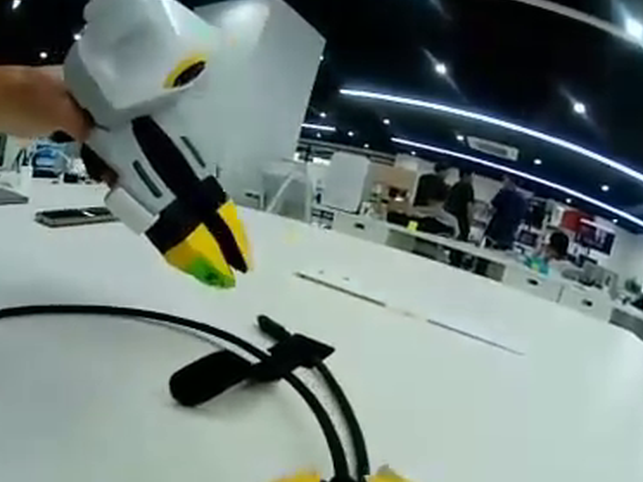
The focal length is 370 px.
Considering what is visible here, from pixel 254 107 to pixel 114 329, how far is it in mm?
2953

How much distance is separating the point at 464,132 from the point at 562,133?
1.642 meters

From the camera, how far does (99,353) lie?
177 millimetres

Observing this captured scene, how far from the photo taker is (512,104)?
12.821 ft

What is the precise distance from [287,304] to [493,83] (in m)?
4.316

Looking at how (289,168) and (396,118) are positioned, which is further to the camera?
(396,118)

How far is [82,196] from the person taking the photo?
31.35 inches

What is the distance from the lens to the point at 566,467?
148mm

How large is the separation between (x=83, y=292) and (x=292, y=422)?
0.207 m

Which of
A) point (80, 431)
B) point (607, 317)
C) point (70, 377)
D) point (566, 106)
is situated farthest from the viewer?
point (566, 106)

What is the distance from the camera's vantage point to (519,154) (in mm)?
5295

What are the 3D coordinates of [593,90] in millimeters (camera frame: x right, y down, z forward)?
(2719, -1703, 2742)

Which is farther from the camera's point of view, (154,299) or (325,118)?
(325,118)

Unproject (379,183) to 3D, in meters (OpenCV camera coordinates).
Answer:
(0.470, -0.477, 2.955)

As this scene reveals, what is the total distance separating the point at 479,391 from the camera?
237mm

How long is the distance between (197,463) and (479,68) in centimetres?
425.7

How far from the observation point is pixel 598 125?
3296 mm

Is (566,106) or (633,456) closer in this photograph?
(633,456)

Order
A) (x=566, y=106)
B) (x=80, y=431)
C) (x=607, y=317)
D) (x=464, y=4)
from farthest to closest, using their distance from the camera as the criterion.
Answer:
(x=566, y=106), (x=464, y=4), (x=607, y=317), (x=80, y=431)

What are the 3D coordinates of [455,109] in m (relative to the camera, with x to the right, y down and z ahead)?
(1.800, -1.876, 4.575)

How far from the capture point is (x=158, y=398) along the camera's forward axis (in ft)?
0.505

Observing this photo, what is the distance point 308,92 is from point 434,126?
271.1cm

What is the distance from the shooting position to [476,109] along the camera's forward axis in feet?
14.574
